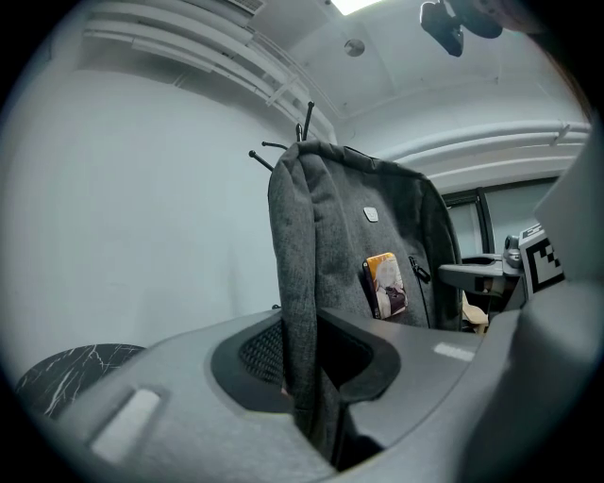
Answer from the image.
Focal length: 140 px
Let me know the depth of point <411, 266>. About 15 cm.
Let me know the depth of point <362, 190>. About 17 cm.
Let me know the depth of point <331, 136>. About 145 cm.
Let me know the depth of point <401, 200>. About 18 cm.
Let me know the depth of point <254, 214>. About 111 cm.
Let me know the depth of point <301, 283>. About 9 cm.
